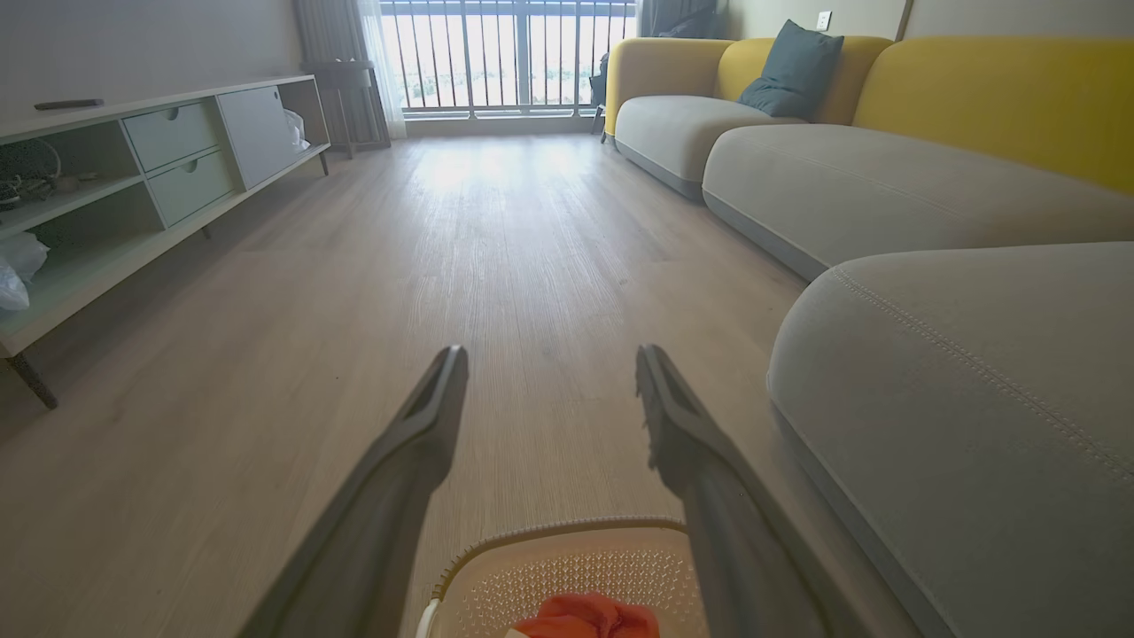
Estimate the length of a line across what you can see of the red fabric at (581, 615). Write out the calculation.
Physical size ≈ 11.7 cm
Endpoints: (537, 615), (654, 615)
Apparent size = 654 - 537 = 117 px
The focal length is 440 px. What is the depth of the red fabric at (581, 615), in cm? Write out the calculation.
Depth = focal length · physical size / apparent size = 440 · 11.7 / 117 = 44.0 cm
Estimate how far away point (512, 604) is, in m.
0.466
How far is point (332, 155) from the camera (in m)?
2.694
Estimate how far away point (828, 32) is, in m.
1.976
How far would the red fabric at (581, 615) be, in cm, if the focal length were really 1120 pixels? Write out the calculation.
Depth = focal length · physical size / apparent size = 1120 · 11.7 / 117 = 112.0 cm
